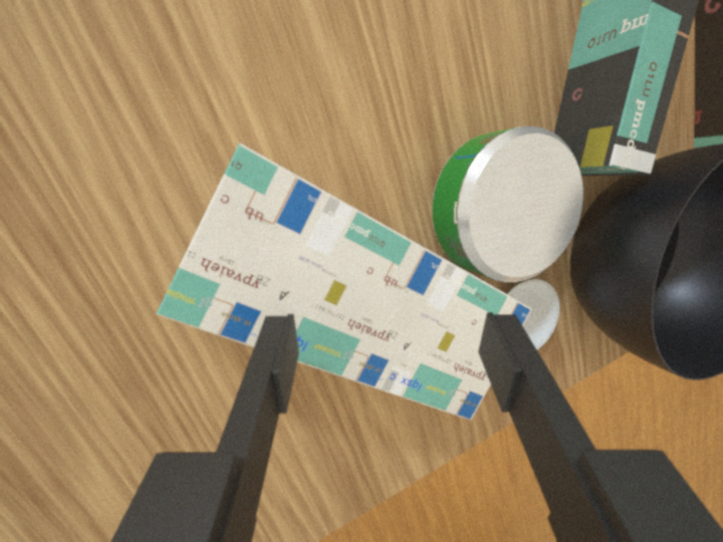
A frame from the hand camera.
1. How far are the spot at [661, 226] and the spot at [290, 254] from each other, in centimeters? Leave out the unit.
19.6
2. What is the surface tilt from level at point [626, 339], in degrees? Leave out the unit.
84
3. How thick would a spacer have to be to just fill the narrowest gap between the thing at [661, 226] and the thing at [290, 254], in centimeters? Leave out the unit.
6.1
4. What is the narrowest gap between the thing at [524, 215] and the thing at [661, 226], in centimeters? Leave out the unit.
2.4
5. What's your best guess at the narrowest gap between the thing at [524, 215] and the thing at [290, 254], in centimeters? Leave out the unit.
0.5
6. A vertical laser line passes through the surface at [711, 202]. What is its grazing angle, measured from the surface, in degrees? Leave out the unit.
23
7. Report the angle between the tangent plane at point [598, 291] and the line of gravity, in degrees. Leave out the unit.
12
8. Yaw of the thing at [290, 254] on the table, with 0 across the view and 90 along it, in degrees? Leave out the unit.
29
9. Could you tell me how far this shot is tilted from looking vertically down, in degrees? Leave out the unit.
24
